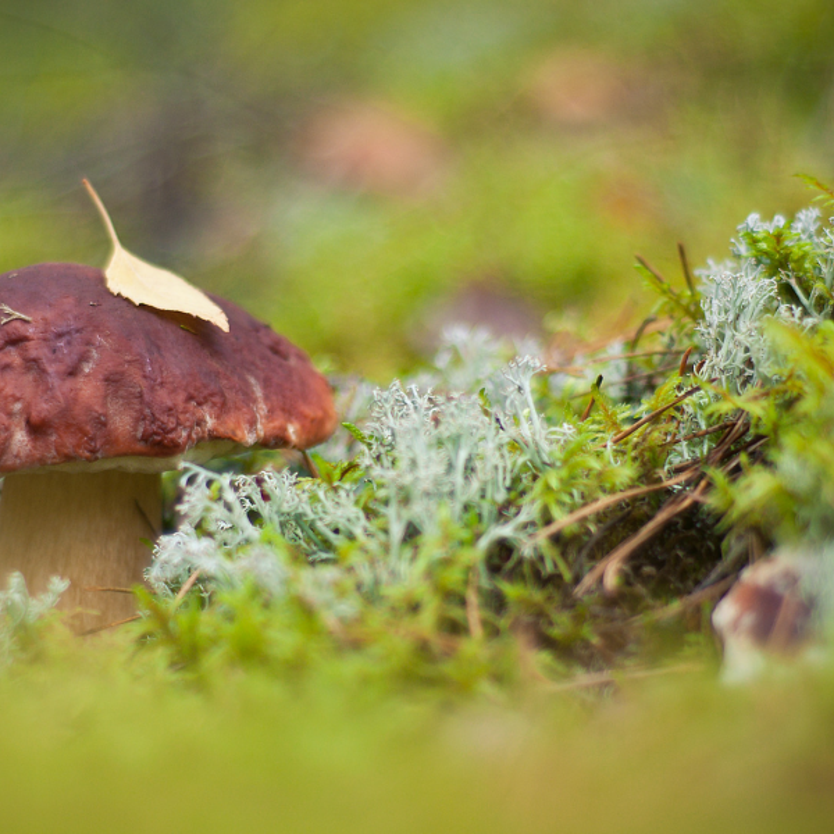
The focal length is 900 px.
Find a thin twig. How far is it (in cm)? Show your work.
Location: (603, 506)
Endpoints: (527, 541), (697, 473)
Size in the image = sqrt((697 - 527)**2 + (541 - 473)**2) = 183 px
Actual size ~ 3.2 cm
Distance = focal length * actual size / size in the image = 900 * 3.2 / 183 = 15.7 cm
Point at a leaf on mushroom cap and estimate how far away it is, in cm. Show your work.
Location: (153, 281)
Endpoints: (84, 185), (230, 331)
Size in the image = sqrt((230 - 84)**2 + (331 - 185)**2) = 206 px
Actual size ~ 4.7 cm
Distance = focal length * actual size / size in the image = 900 * 4.7 / 206 = 20.5 cm
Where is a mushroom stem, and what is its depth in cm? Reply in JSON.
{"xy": [78, 537], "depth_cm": 21.6}
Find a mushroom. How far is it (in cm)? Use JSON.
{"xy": [74, 419], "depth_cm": 18.4}
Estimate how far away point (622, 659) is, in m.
0.15
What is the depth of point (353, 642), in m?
0.14
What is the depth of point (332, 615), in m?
0.14
